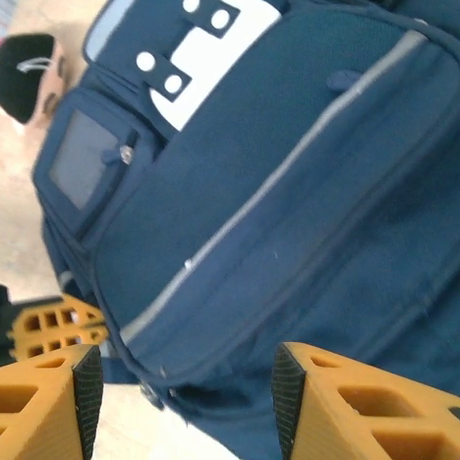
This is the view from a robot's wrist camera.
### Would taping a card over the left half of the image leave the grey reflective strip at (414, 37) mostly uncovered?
yes

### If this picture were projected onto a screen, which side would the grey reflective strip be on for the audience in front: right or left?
right

